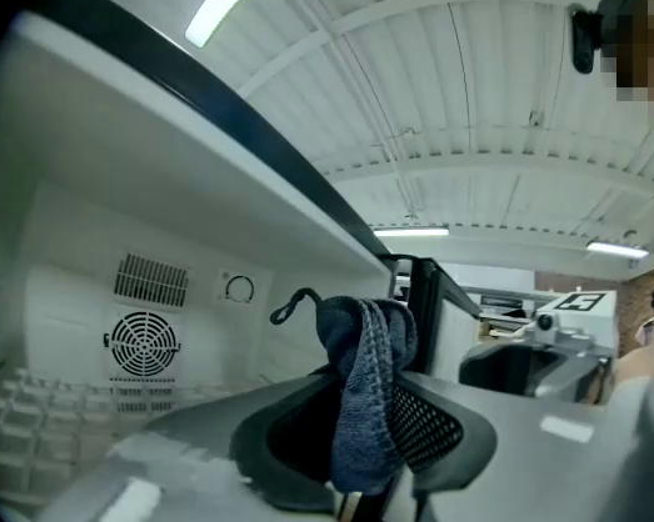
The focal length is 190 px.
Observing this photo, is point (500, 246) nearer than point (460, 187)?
No

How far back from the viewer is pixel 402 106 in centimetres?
136.1

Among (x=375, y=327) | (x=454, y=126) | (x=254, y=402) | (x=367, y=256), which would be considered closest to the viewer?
(x=254, y=402)

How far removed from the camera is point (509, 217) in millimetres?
1978

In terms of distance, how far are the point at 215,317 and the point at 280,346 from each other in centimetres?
10.4

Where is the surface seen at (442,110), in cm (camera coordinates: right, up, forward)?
(93.5, 134.5, 122.7)

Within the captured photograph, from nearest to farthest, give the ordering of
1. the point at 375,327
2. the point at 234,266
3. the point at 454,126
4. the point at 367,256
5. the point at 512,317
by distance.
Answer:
the point at 375,327, the point at 367,256, the point at 234,266, the point at 454,126, the point at 512,317

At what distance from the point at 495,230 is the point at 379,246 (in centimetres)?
339.7

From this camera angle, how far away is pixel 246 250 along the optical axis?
229 mm

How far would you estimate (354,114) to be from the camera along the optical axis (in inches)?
63.37

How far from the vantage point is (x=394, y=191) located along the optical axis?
2.462 metres

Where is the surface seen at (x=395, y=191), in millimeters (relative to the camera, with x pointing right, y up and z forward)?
(933, 985, 2454)

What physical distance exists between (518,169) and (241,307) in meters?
2.342

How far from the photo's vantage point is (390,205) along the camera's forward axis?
9.211 feet

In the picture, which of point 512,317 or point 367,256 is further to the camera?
point 512,317

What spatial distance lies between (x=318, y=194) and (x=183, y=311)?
23.7cm

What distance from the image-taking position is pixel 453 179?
1.887m

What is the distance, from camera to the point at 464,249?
279.2cm

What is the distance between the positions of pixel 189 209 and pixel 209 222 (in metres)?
0.025

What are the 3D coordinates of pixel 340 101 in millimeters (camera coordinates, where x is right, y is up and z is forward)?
(81, 1510, 1515)

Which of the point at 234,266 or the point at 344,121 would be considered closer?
the point at 234,266

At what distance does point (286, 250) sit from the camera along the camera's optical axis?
0.614ft

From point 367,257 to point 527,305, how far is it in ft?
11.205
